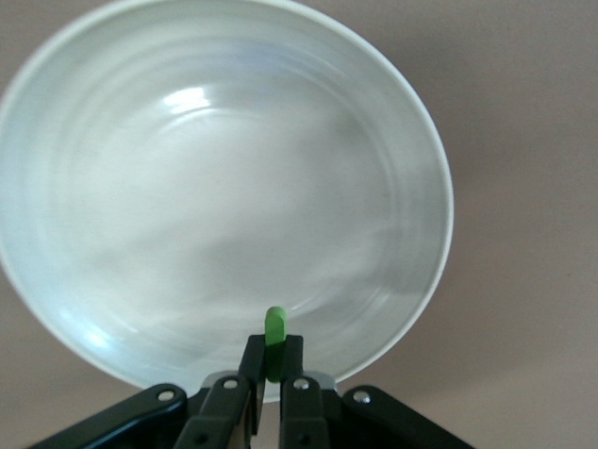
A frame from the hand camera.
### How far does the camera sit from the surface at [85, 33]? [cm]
The camera is 12.6 cm from the surface at [85, 33].

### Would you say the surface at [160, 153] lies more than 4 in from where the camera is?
yes

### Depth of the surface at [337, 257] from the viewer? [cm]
Maybe 19.0 cm.

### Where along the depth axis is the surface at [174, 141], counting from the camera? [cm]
About 16.2 cm.

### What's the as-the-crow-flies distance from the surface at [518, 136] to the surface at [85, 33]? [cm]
It's about 18.3 cm.

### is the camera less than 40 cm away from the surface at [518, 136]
yes

